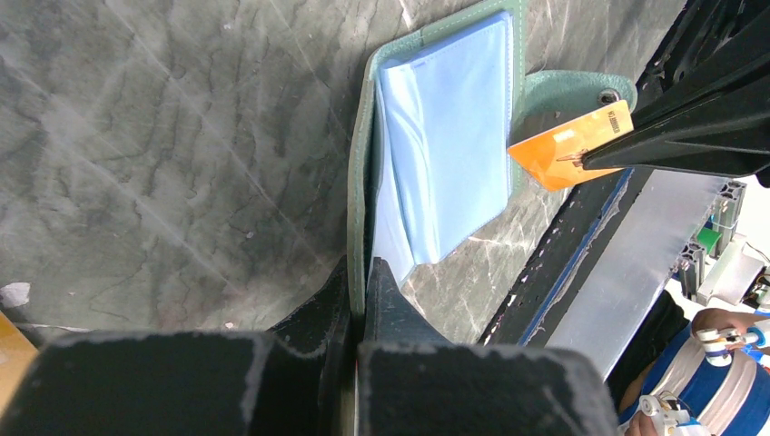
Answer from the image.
From the camera's perspective, should a hand pushing the orange-gold rectangular plastic card seen at column 549, row 153 sideways away from the gripper start on its right or left side?
Left
Which direction in the camera image, right or left, would you advise sending the gripper so it ends up farther from the orange-gold rectangular plastic card seen at column 549, row 153?
Left
